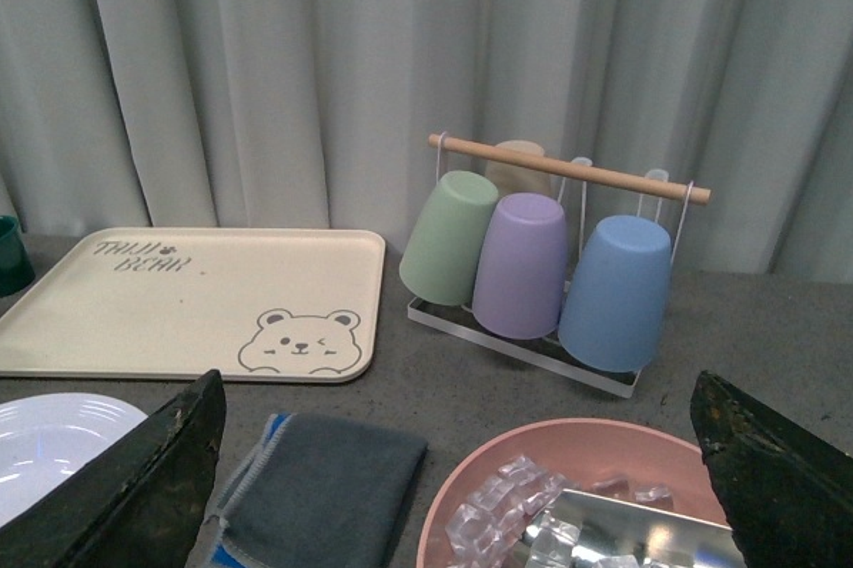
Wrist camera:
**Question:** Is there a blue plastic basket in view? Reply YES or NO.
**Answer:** NO.

